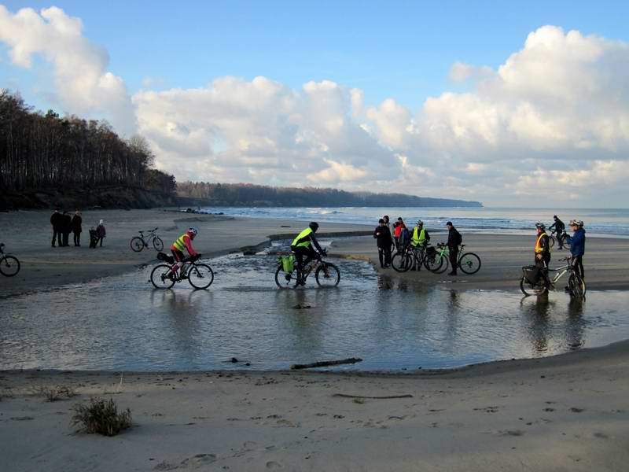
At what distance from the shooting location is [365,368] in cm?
758

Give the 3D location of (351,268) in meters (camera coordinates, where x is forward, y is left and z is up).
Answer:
(20.97, -1.49, -1.30)

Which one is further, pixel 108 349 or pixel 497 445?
pixel 108 349

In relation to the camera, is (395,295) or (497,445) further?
(395,295)

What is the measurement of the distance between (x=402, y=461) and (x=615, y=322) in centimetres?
887

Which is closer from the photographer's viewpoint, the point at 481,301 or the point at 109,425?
the point at 109,425

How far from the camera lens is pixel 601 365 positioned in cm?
745

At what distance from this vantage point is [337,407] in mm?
5336

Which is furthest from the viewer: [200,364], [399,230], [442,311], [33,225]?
[33,225]

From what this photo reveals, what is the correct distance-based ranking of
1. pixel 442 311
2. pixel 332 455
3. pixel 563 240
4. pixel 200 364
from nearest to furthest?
pixel 332 455 < pixel 200 364 < pixel 442 311 < pixel 563 240

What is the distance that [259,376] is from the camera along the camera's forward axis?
693 centimetres

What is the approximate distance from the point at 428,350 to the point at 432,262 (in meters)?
11.1

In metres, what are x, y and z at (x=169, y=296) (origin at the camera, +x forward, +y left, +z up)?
(13.94, 3.85, -1.62)

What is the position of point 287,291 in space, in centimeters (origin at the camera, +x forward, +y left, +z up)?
(1487, 77, -157)

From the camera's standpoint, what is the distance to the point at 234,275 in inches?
724

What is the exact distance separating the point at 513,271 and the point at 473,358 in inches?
489

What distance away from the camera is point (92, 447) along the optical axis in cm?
408

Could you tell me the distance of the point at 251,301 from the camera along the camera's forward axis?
13.2 meters

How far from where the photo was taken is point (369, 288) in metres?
15.7

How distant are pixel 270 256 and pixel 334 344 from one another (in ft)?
54.0

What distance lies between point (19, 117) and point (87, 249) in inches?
2445

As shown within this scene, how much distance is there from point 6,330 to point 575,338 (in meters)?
10.4

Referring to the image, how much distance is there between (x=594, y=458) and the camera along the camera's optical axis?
3.70 m
